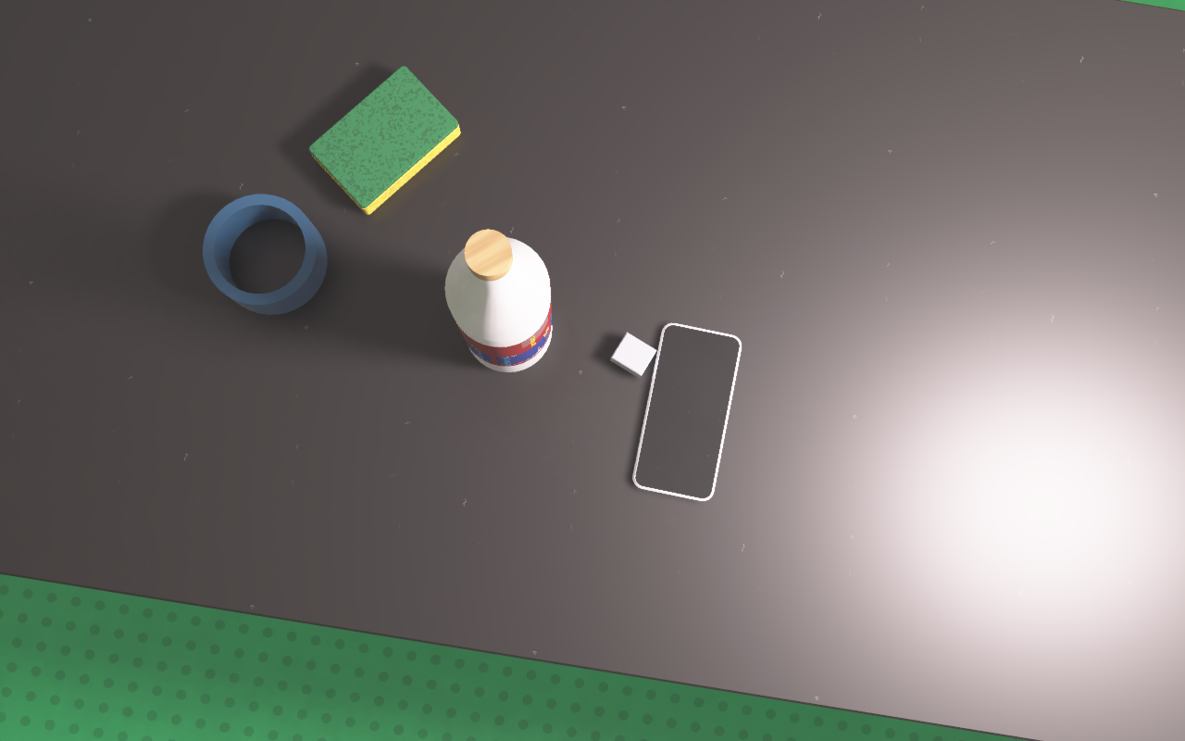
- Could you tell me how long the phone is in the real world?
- Roughly 5.7 inches.
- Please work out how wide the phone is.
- Roughly 2.7 inches.
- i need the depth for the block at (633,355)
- Roughly 41.7 inches.
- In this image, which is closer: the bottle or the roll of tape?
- The bottle.
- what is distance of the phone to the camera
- Roughly 42.0 inches.
